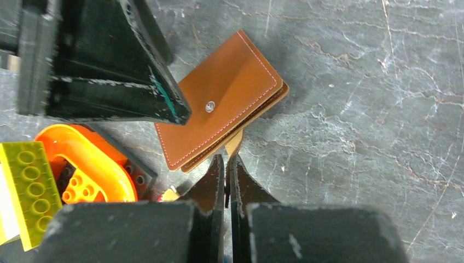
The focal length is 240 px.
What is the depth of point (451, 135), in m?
0.16
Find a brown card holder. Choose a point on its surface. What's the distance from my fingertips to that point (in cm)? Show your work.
Where the fingertips would meet: pixel (228, 159), depth ≈ 15.0 cm
Brown card holder: pixel (236, 80), depth ≈ 16.9 cm
Ahead = object depth − fingertip depth = 16.9 − 15.0 = 1.9 cm
Right of the fingertips ≈ 0.5 cm
Down from the fingertips ≈ -5.3 cm
Straight-line distance = √(ahead² + right² + down²) = √(1.9² + 0.5² + (-5.3)²) = 5.7 cm
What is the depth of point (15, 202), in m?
0.20
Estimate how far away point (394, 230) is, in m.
0.03
